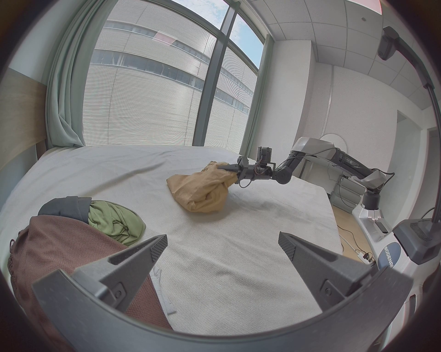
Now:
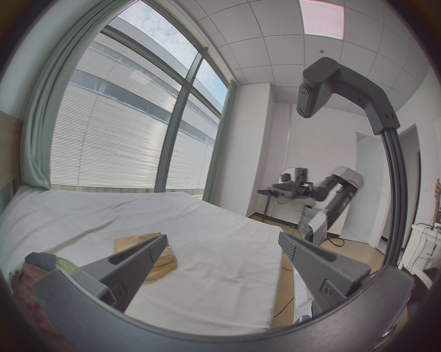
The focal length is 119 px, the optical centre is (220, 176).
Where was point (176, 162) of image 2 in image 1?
[215, 116]
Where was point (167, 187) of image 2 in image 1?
[206, 142]
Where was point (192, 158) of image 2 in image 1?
[230, 113]
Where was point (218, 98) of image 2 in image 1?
[255, 53]
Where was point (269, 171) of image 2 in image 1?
[308, 134]
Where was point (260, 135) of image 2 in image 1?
[302, 94]
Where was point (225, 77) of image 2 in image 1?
[260, 32]
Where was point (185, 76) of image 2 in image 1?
[219, 28]
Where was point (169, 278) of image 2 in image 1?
[243, 214]
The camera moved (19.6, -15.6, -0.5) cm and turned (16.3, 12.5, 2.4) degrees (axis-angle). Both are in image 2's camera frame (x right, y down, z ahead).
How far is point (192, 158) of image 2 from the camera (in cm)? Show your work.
In image 1: (230, 113)
Lens distortion: too large to triangulate
Estimated depth ≈ 194.5 cm
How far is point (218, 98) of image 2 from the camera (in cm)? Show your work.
In image 1: (255, 53)
Lens distortion: too large to triangulate
Estimated depth ≈ 229.7 cm
